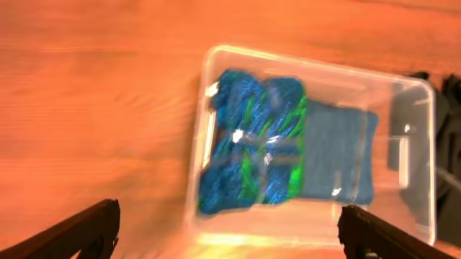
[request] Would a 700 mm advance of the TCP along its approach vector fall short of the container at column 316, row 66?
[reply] No
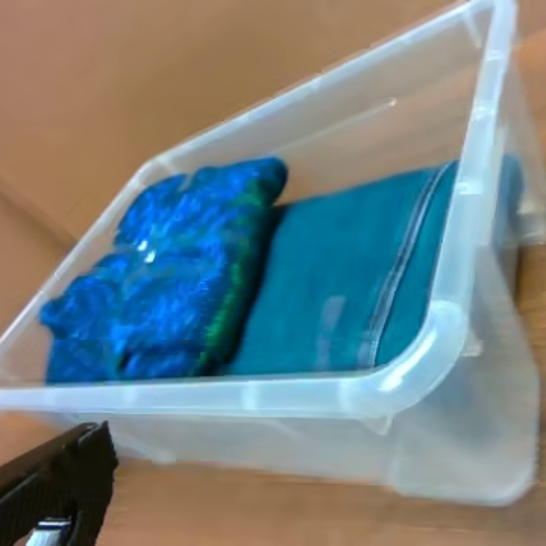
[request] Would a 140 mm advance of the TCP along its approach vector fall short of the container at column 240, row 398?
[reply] No
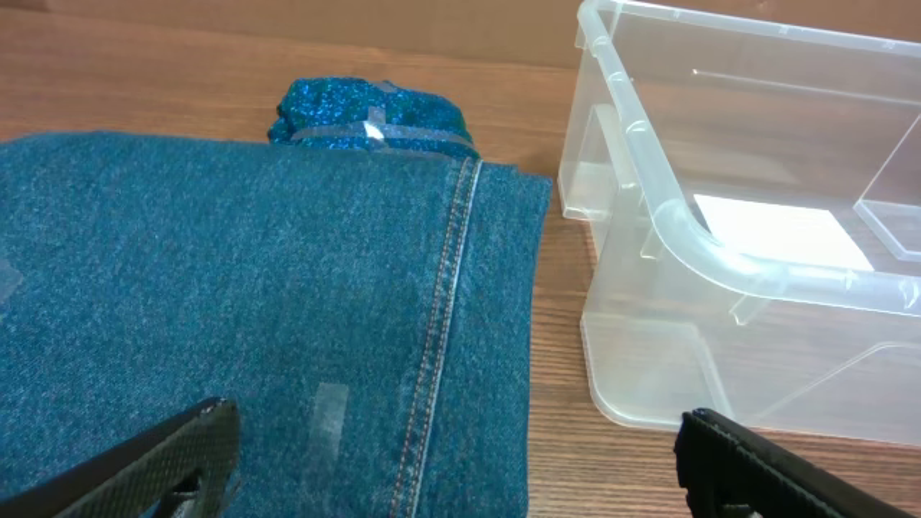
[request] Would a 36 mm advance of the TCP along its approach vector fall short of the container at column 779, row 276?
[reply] Yes
